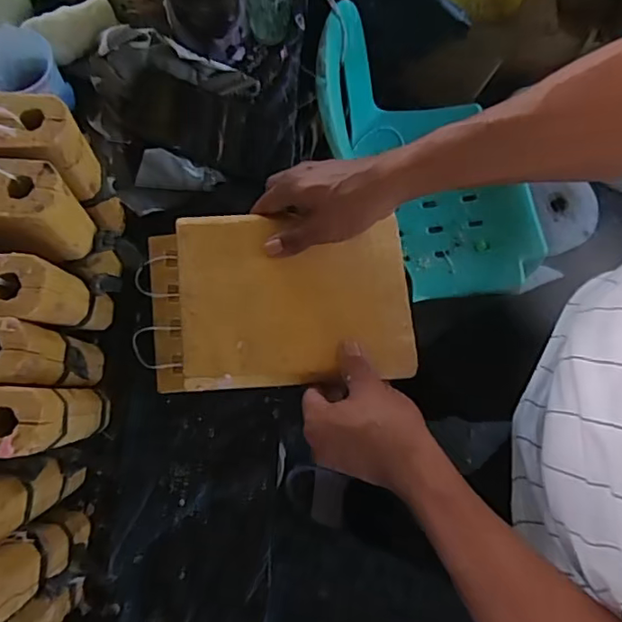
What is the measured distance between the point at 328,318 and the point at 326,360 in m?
0.039

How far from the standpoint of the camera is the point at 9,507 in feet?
1.194

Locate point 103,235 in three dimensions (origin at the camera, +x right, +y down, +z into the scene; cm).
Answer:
(-18.0, -6.6, 46.3)

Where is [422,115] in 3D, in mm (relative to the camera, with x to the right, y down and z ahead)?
(198, -351, 991)

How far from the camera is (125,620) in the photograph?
0.524 metres

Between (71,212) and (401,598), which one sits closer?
(71,212)

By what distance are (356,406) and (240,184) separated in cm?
28.5

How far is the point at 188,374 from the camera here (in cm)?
47.1

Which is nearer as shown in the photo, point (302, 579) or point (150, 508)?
point (150, 508)

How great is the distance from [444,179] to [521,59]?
43.20 inches

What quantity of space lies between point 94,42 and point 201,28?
0.421 feet

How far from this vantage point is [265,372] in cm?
48.3

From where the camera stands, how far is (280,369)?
0.486m

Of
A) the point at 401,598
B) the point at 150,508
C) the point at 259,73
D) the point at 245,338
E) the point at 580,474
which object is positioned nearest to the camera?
the point at 580,474

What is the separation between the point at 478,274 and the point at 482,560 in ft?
2.252

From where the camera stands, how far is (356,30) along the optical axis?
735 mm

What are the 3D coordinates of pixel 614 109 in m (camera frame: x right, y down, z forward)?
(0.201, -0.136, 0.382)

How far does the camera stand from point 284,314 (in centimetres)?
50.1

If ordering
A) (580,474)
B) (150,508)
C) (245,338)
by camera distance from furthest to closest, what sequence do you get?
(150,508)
(245,338)
(580,474)

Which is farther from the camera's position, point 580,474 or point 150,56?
point 150,56

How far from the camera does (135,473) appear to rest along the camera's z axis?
53.4 cm

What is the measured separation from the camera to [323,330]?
50.3cm

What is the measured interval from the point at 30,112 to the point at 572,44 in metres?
1.352
